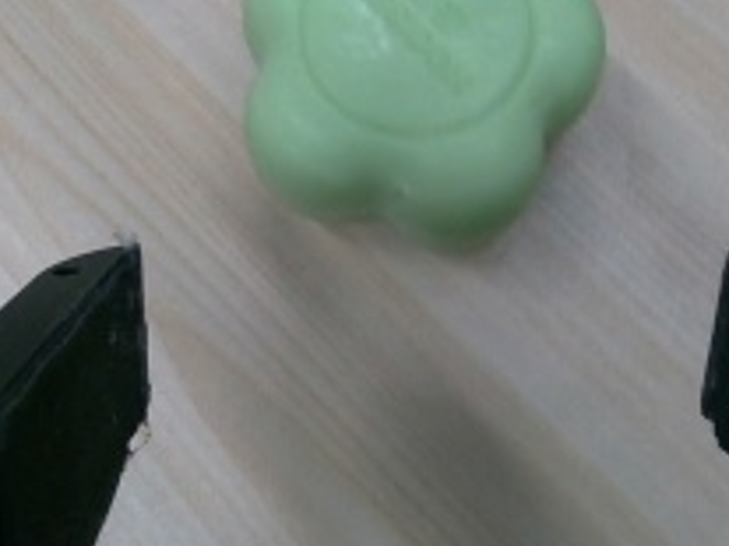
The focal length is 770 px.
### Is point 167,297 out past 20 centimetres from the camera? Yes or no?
no

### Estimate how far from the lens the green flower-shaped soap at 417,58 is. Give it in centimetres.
Roughly 12.4 centimetres from the viewpoint.

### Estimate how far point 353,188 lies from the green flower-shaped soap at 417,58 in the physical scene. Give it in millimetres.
Approximately 24 millimetres.

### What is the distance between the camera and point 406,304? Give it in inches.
Estimated at 6.1 inches.

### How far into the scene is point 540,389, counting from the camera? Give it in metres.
Its depth is about 0.152 metres.

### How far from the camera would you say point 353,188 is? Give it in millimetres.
Point 353,188 sits about 127 millimetres away.

